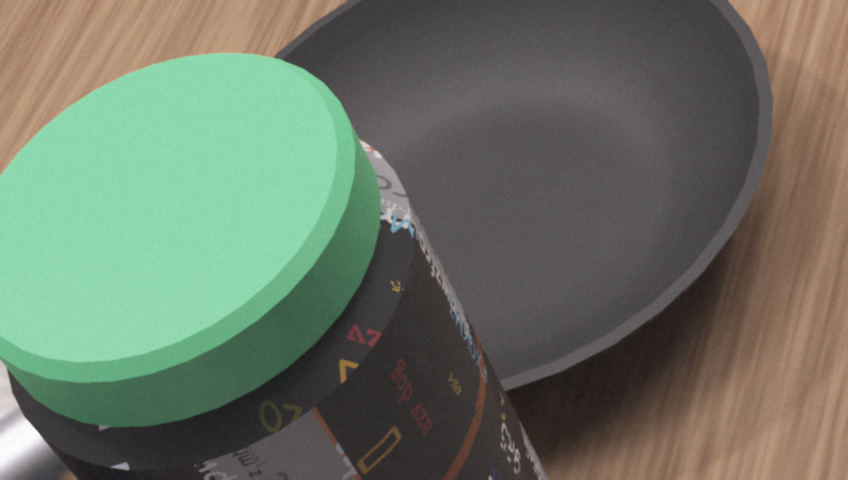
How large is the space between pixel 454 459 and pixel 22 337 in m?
0.071

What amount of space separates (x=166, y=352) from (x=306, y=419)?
24 mm

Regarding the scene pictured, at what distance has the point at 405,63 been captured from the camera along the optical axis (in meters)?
0.458

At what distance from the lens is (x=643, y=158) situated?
1.396ft

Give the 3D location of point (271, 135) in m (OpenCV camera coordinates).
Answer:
(-0.022, -0.015, 0.262)

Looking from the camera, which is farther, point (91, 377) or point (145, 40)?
point (145, 40)

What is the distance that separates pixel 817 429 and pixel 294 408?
0.152 m

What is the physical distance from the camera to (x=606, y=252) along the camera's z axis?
1.348 feet

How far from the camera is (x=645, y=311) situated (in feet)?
1.198

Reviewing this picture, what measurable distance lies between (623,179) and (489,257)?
36 mm

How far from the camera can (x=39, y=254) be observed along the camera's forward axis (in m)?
0.262

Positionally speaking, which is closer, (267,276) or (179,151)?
(267,276)

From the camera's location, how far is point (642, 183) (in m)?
0.421

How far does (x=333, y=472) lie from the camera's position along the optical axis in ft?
0.864

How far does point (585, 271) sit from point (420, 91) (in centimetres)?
7.6

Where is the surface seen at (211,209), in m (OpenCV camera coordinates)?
(-0.030, -0.004, 0.256)

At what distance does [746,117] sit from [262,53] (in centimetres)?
15.7

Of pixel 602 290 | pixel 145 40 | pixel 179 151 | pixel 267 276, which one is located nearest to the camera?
pixel 267 276

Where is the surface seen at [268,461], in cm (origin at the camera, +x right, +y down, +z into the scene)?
(-2.2, 3.1, 25.6)

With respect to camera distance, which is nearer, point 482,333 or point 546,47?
point 482,333

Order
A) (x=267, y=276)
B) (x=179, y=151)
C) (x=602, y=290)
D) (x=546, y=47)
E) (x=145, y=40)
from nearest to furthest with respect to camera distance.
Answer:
1. (x=267, y=276)
2. (x=179, y=151)
3. (x=602, y=290)
4. (x=546, y=47)
5. (x=145, y=40)

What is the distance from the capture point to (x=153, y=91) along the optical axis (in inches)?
10.90

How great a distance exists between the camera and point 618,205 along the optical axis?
419mm
